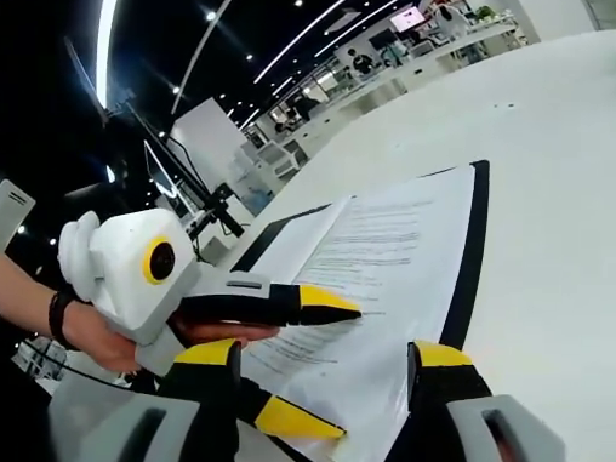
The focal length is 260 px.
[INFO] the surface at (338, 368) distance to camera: 16 cm
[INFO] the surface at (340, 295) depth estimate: 22 cm
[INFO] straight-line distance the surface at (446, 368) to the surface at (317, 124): 309 cm
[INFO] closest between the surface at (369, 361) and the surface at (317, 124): the surface at (369, 361)
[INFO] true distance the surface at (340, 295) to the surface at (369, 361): 8 cm
